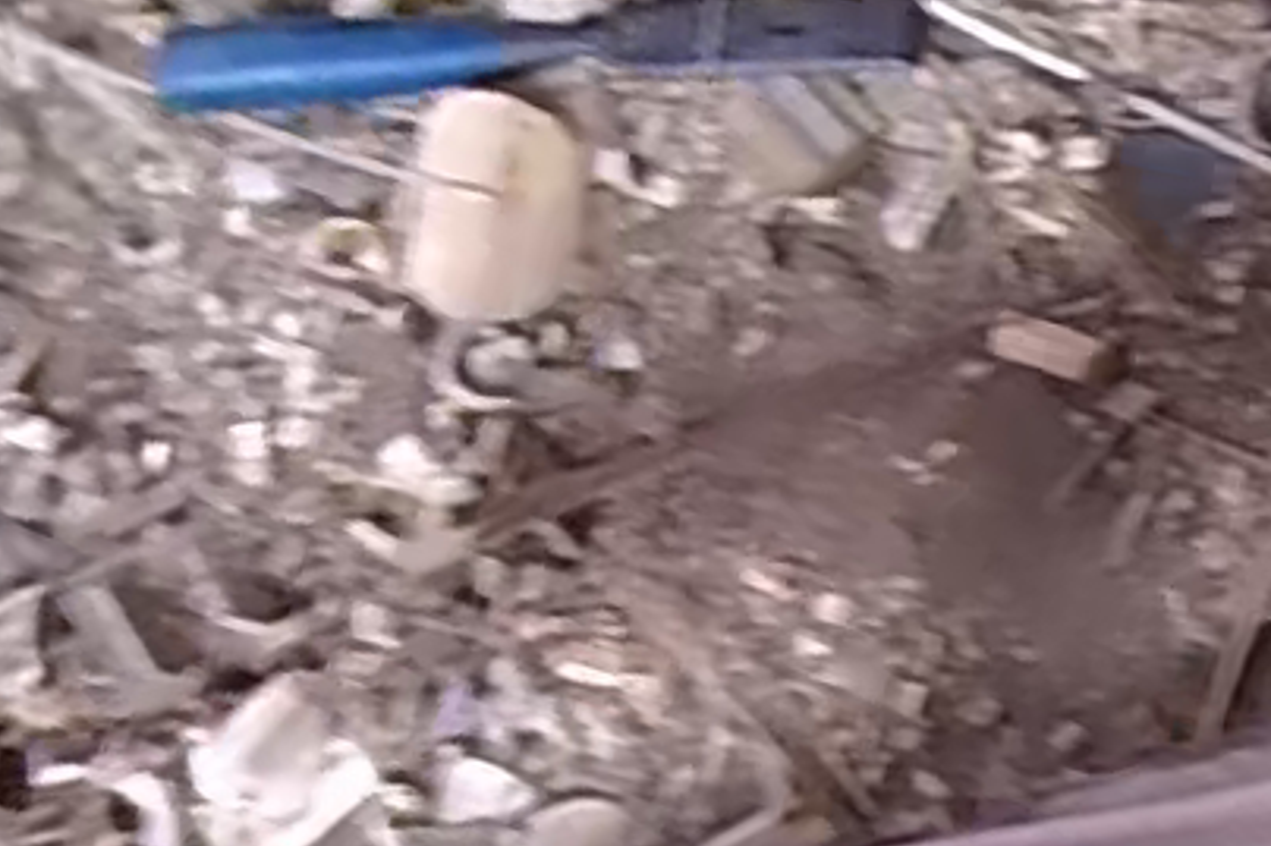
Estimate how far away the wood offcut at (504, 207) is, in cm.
54.6
